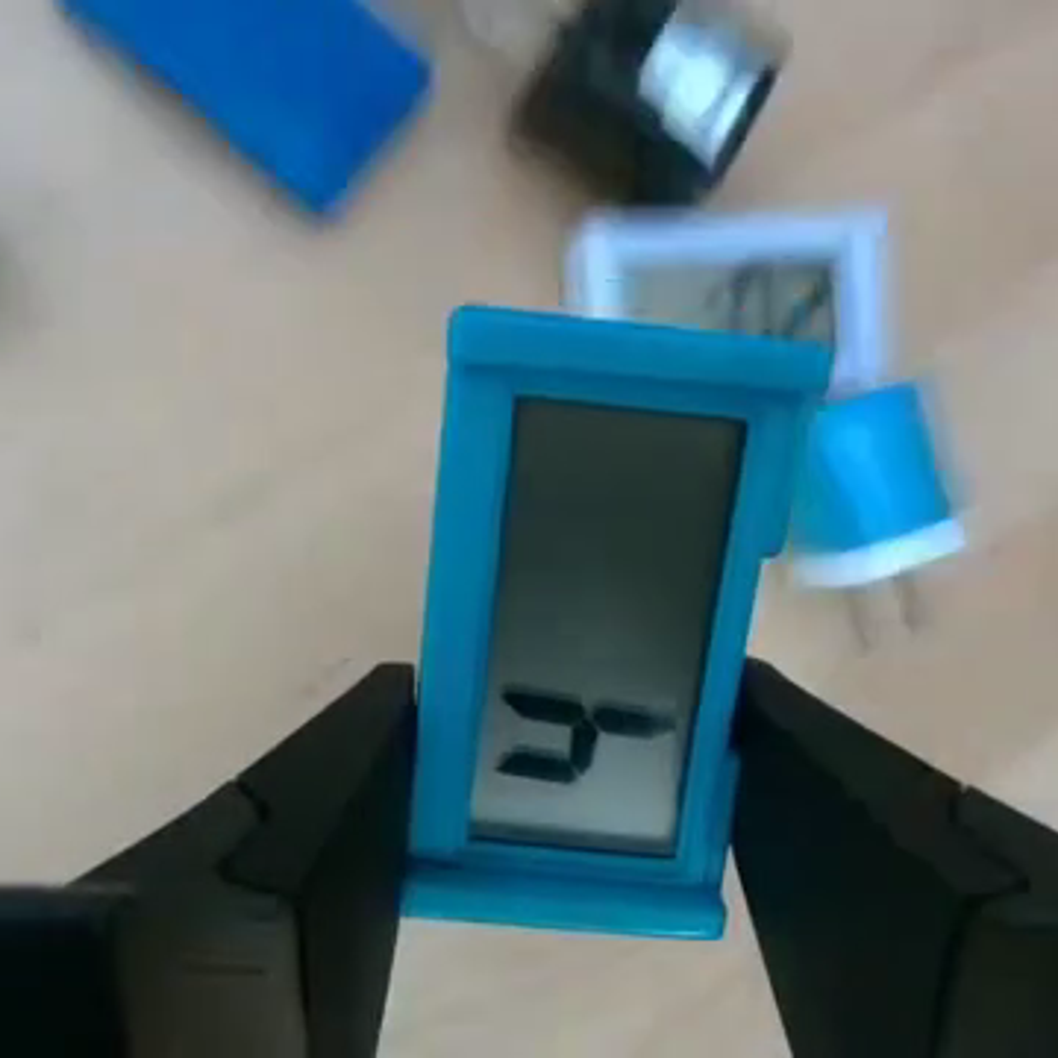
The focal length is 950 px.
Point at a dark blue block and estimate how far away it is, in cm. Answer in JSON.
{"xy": [304, 77], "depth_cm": 17.3}
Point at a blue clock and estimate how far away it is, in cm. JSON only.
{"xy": [624, 424], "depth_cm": 8.3}
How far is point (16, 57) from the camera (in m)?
0.18
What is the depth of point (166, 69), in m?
0.17
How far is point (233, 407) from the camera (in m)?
0.19
